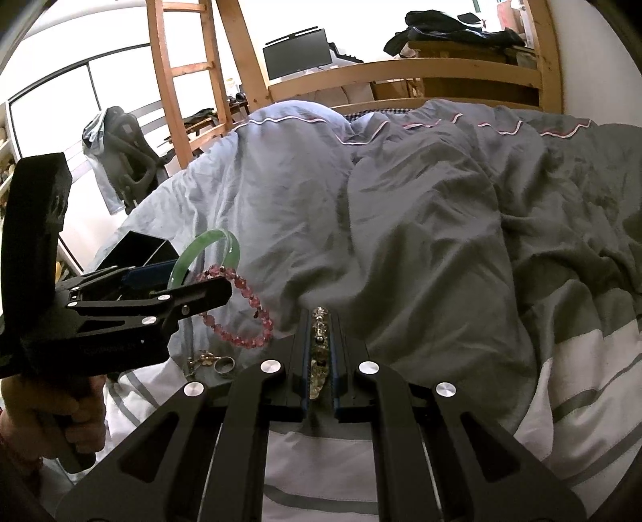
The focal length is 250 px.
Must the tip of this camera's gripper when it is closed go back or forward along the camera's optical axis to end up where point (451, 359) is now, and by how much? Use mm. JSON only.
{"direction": "back", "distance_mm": 18}

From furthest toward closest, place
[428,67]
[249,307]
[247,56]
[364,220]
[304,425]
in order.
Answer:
1. [247,56]
2. [428,67]
3. [249,307]
4. [364,220]
5. [304,425]

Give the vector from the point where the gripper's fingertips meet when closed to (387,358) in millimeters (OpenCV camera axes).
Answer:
(40, 23, 10)

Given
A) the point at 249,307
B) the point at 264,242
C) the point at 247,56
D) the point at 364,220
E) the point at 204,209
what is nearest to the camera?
the point at 364,220

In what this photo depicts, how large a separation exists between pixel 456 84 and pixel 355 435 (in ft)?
3.208

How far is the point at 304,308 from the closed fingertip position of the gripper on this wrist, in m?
0.075

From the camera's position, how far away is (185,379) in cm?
18.1

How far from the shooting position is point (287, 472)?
0.111 m

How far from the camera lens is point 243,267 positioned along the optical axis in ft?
0.851

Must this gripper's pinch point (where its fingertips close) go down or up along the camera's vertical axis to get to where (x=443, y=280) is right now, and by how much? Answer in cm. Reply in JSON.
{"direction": "up", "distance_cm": 2.5}

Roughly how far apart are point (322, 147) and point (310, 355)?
35.3 cm

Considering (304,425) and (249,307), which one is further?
(249,307)

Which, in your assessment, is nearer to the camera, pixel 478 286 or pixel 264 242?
pixel 478 286

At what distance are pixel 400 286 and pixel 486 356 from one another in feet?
0.227

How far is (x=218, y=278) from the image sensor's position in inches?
5.51

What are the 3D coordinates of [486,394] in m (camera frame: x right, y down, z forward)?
(0.085, 0.069, 0.092)

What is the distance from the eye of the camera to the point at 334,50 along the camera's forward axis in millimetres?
1411

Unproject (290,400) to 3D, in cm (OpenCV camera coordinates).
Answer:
(-0.9, 4.2, 6.5)

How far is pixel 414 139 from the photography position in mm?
277

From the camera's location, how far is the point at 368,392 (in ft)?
0.226

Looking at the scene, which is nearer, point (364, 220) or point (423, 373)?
point (423, 373)

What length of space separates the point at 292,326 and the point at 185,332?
11.8cm

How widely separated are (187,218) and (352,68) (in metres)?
0.699

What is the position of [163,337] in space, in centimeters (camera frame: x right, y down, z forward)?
(-6.7, 3.3, 8.6)

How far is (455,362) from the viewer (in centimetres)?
10.8

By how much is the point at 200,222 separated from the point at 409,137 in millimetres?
365

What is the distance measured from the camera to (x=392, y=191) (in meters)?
0.225
